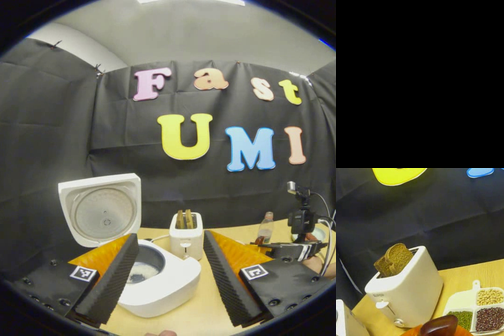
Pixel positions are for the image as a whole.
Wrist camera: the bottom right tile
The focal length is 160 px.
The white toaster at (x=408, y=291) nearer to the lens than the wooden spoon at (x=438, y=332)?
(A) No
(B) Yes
A
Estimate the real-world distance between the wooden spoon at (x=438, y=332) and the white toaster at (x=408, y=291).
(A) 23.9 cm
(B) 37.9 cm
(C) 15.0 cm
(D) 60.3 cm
A
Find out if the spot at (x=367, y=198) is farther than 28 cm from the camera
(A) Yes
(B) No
A
